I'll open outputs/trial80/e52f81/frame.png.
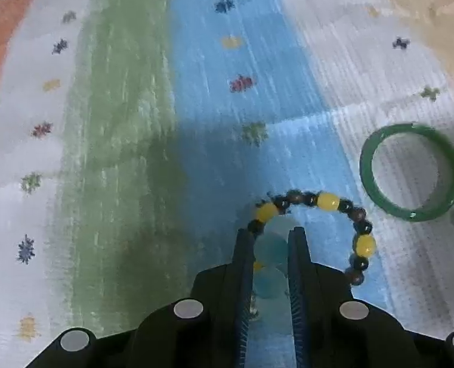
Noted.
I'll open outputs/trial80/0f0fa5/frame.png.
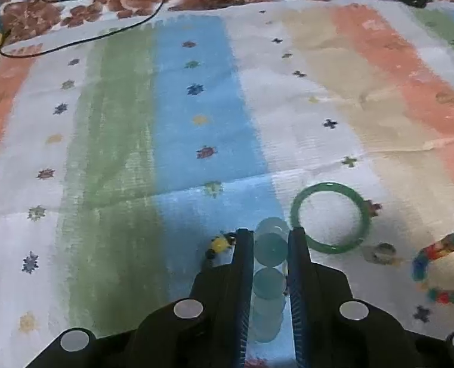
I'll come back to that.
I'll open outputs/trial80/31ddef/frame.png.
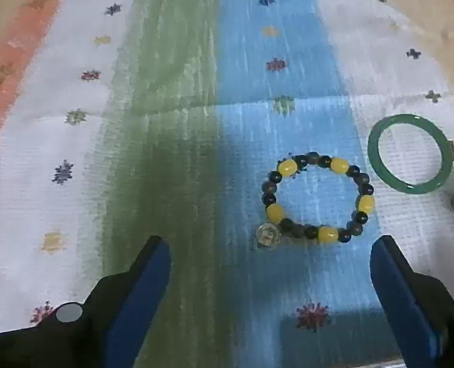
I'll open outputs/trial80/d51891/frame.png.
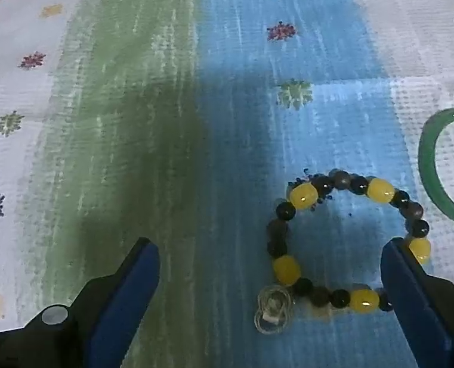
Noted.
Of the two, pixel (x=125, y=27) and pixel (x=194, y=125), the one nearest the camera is pixel (x=194, y=125).
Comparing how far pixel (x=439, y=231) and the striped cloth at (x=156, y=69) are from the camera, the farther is the striped cloth at (x=156, y=69).
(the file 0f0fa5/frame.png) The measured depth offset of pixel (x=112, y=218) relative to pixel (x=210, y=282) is 246 mm.
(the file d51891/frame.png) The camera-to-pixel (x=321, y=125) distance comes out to 196 mm.
